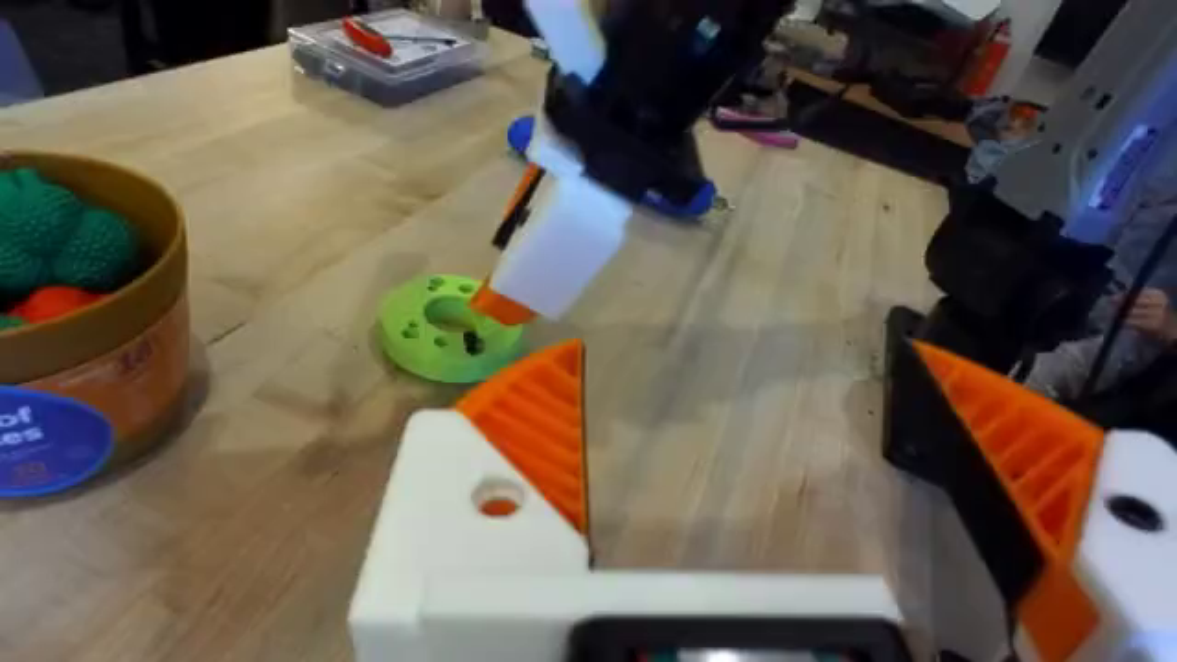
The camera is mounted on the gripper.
need width of the disc
Report lengths in m. Just the number.
=> 0.09
How far is the bucket at (92, 350) located from the disc at (449, 328) in m? Just the number.
=> 0.20
